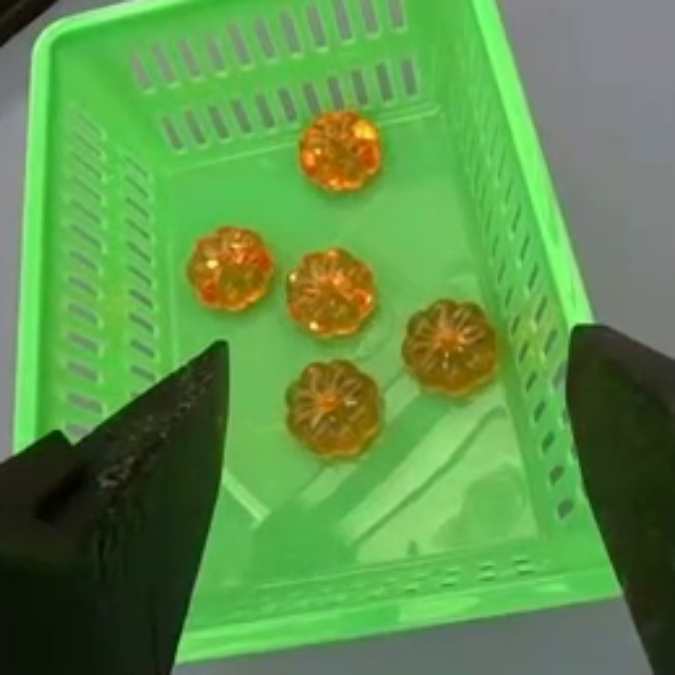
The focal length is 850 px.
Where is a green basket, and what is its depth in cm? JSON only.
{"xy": [433, 532], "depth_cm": 19.7}
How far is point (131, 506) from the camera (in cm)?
7.1
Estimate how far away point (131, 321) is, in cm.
21.7
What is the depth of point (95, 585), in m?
0.064
